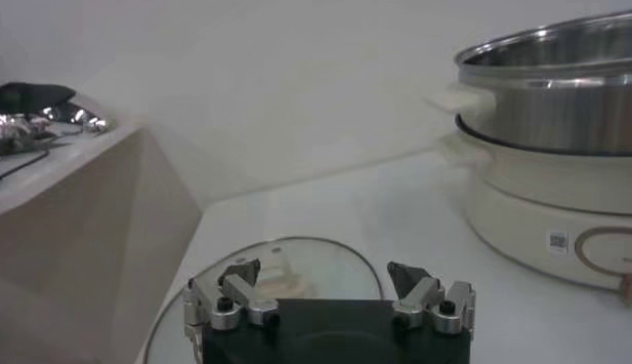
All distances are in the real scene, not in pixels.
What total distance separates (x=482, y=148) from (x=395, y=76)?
1.131 feet

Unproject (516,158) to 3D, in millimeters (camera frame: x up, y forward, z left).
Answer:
(22, 317, -189)

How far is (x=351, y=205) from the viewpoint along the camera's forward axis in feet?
1.901

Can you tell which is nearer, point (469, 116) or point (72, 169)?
point (469, 116)

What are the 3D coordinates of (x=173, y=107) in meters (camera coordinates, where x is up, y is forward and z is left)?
(0.144, 0.647, 0.275)

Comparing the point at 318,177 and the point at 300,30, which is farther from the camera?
the point at 318,177

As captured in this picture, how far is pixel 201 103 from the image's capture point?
648 mm

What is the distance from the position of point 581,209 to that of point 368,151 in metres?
0.436

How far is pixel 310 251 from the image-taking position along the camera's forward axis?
1.579 ft

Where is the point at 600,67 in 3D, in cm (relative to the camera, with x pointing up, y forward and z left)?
(8.2, 24.2, -20.5)

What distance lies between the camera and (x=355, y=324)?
14.5cm

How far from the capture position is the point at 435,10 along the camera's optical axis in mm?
603

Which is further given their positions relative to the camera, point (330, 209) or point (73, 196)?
point (73, 196)

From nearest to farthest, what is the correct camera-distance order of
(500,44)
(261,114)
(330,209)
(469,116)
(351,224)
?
(469,116) → (500,44) → (351,224) → (330,209) → (261,114)

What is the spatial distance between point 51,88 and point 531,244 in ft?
2.472

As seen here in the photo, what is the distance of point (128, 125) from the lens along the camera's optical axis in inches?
24.92

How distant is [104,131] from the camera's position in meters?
0.591

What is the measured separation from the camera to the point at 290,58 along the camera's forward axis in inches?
24.59

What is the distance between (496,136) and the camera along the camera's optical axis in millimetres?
332

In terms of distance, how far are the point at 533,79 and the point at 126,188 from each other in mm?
727

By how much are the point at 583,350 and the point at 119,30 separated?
766 millimetres

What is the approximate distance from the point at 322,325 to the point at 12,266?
3.079 feet

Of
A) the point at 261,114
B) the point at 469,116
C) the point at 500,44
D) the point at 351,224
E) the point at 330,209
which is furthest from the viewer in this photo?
the point at 261,114
